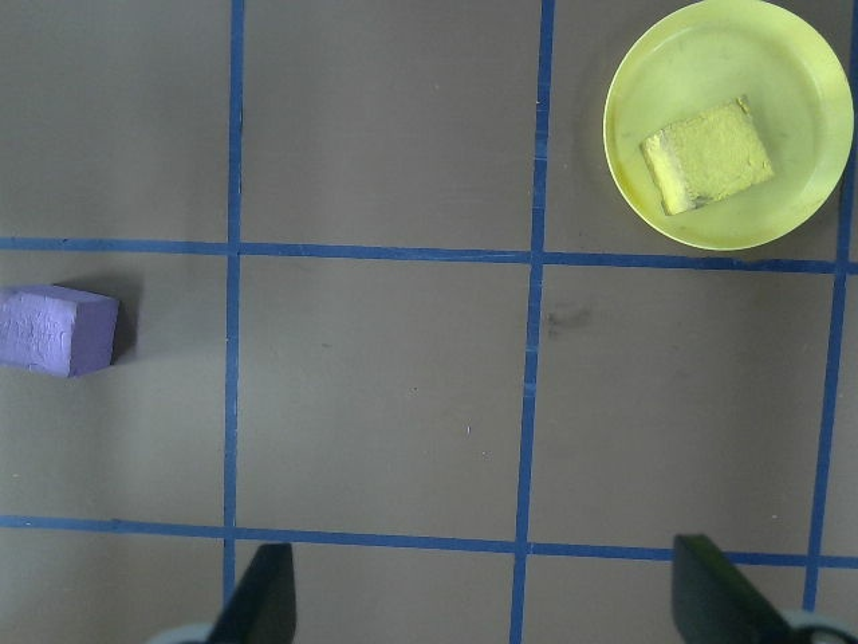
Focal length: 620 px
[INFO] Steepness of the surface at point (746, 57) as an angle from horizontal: 1°
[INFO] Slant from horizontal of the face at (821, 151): 34°
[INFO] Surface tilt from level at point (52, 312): 1°
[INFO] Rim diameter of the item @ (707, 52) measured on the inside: 17 centimeters
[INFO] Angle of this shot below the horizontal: 84°
